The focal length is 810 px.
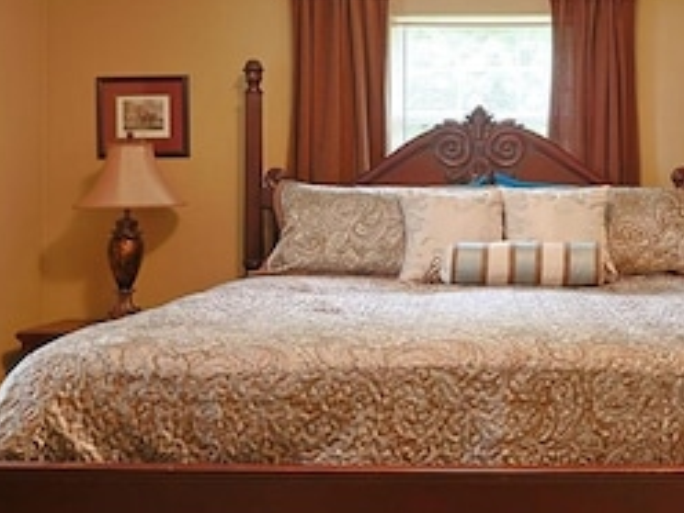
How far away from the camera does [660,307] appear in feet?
6.70

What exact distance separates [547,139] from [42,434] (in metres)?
2.67

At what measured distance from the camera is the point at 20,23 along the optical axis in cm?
383

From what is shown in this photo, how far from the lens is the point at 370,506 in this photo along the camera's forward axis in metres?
1.43

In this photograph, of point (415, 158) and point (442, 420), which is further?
point (415, 158)

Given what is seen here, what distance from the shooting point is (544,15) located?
3.69 metres

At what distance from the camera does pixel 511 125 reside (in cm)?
360

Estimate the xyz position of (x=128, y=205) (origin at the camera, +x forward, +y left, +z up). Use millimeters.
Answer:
(3548, 873, 222)

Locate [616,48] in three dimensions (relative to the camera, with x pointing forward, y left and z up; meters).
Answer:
(3.59, -1.29, 0.97)

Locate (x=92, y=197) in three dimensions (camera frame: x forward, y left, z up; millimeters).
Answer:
(3585, 1028, 259)

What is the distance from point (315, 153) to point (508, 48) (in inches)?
41.3

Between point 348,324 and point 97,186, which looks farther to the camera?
point 97,186

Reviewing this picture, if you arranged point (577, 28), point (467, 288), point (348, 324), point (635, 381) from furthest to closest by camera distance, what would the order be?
point (577, 28)
point (467, 288)
point (348, 324)
point (635, 381)

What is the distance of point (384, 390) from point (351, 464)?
14 centimetres

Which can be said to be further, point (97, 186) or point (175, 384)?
point (97, 186)

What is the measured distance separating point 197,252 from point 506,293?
199 centimetres

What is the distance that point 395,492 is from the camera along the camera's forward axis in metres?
1.42

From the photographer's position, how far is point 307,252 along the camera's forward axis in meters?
3.18

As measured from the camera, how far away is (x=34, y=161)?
3997 millimetres

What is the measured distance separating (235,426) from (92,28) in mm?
2973

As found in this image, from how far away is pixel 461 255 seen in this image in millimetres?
2708

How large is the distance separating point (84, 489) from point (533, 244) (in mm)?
1686

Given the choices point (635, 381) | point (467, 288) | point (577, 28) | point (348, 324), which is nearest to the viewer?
point (635, 381)
